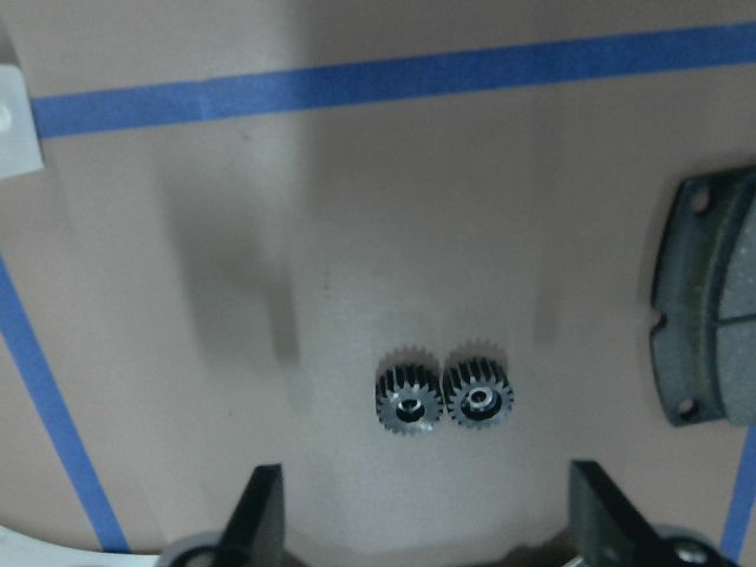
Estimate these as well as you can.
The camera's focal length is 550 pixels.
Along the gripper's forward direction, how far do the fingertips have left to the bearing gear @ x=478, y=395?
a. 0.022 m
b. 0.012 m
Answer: a
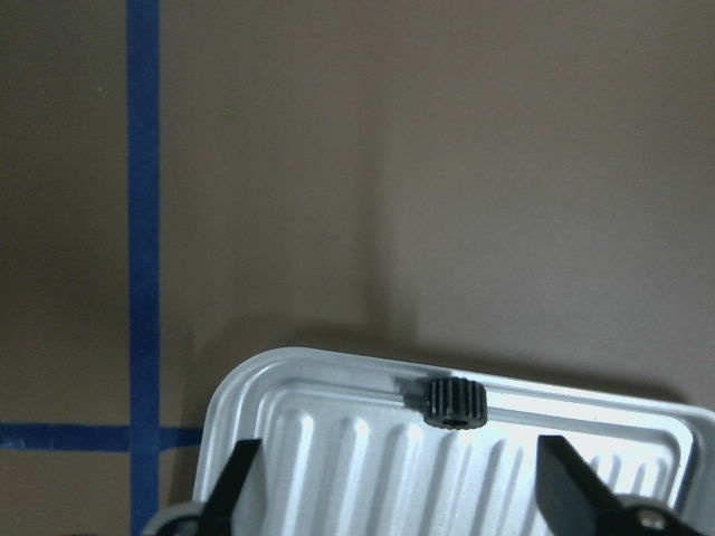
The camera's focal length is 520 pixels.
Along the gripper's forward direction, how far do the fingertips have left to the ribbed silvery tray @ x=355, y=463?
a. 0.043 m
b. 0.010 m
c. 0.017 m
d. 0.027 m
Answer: d
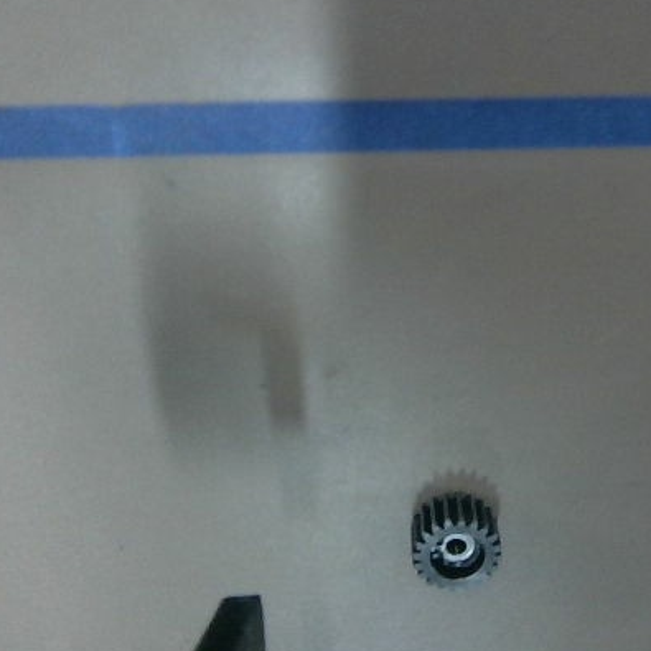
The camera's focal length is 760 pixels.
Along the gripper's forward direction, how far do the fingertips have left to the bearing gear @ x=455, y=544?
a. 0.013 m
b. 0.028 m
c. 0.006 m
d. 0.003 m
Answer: b
